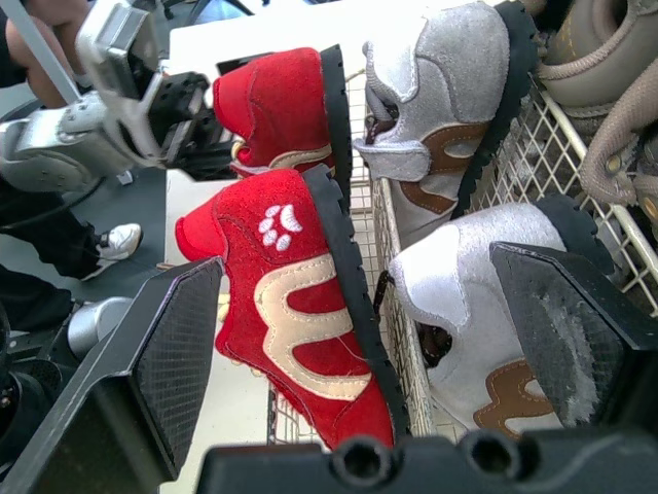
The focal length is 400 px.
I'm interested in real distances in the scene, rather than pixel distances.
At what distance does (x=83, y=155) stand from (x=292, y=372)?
26.2cm

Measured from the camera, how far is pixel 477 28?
16.0 cm

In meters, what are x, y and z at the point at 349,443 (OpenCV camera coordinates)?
(0.002, 0.026, 0.053)

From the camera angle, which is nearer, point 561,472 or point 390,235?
point 561,472

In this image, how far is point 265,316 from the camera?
156mm

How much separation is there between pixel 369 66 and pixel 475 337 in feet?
0.39

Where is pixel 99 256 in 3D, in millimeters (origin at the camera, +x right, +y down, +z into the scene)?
(-755, 29, 1299)

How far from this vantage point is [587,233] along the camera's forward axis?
0.12 m

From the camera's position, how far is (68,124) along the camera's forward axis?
0.30 m

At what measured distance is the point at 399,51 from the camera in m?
0.16

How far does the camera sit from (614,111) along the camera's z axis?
0.12m

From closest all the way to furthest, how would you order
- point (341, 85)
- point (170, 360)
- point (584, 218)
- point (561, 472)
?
point (561, 472) < point (170, 360) < point (584, 218) < point (341, 85)

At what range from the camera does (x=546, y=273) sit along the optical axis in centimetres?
7.9

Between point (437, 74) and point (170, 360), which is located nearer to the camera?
point (170, 360)

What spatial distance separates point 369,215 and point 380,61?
21.9 cm

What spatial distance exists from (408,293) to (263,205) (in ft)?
0.21

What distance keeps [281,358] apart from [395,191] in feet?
0.36

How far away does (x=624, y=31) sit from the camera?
0.13 metres

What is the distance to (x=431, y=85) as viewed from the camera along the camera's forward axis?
0.17m

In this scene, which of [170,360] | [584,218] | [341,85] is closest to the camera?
[170,360]

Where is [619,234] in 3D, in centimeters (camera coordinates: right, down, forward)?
(10.2, -0.5, 14.0)

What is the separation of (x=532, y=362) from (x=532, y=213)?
0.205ft

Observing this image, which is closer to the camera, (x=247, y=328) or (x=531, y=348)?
(x=531, y=348)
